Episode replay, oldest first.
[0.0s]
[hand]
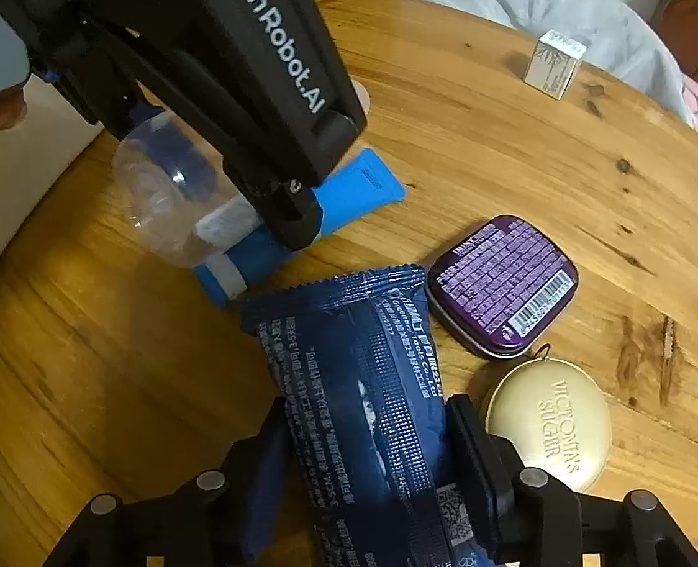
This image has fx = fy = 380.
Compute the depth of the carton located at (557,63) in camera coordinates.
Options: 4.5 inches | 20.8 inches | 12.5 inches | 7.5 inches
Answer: 7.5 inches
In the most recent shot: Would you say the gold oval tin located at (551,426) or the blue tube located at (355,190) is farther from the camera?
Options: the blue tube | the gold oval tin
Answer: the blue tube
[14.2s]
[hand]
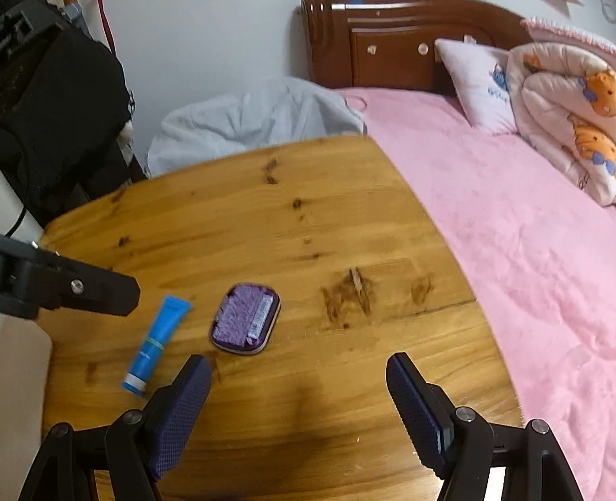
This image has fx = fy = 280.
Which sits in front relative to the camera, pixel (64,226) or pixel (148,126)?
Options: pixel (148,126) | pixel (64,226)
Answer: pixel (64,226)
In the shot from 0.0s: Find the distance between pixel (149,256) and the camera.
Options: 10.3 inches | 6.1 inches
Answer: 6.1 inches
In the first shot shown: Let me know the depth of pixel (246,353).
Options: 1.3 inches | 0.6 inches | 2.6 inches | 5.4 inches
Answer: 5.4 inches
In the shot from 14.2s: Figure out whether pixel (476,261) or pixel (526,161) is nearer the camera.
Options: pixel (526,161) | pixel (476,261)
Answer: pixel (476,261)
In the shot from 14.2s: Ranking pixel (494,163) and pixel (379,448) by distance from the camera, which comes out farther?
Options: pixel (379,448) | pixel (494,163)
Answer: pixel (494,163)
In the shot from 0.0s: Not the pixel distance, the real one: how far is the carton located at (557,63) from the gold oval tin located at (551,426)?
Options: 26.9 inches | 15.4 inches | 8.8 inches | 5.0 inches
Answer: 8.8 inches
